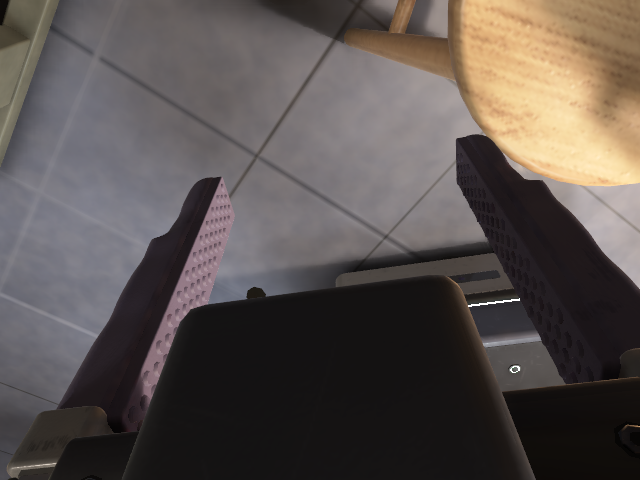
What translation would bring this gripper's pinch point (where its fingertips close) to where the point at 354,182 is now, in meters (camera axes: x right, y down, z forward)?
(0.058, -0.087, 0.724)

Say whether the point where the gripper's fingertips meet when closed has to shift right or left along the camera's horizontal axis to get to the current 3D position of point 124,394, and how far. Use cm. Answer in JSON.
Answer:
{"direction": "left", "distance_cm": 4.3}

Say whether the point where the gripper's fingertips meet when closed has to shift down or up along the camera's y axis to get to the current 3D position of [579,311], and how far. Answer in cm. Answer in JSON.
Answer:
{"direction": "down", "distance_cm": 3.5}

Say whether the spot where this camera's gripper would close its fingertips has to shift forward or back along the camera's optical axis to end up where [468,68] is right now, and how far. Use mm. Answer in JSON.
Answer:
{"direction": "forward", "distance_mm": 167}

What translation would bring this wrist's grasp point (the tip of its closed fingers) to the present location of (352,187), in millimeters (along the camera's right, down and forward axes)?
(55, -78, 730)

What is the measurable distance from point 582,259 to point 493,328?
729mm

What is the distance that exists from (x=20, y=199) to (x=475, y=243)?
90.8 centimetres

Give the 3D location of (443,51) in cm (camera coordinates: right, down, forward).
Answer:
(11.0, -16.8, 41.9)

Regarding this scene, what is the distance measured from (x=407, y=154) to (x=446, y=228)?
0.185 meters

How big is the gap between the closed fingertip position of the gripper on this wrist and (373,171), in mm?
725

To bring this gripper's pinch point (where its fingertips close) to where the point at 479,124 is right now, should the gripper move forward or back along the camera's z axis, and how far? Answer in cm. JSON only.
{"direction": "forward", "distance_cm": 19.3}

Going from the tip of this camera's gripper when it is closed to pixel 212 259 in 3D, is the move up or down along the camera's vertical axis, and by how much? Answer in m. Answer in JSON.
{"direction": "down", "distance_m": 0.028}

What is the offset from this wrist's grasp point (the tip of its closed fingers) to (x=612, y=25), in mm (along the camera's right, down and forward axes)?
(192, -124, 153)

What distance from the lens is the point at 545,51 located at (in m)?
0.329

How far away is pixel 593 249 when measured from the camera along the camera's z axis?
0.098 metres

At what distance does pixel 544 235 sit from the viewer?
10.4 cm

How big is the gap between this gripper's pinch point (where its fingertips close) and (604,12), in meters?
0.271

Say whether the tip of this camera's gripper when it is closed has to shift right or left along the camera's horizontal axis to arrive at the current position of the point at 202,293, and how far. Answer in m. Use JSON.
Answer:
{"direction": "left", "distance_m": 0.040}

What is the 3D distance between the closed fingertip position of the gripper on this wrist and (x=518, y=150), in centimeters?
25.3

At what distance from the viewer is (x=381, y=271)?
0.948 m
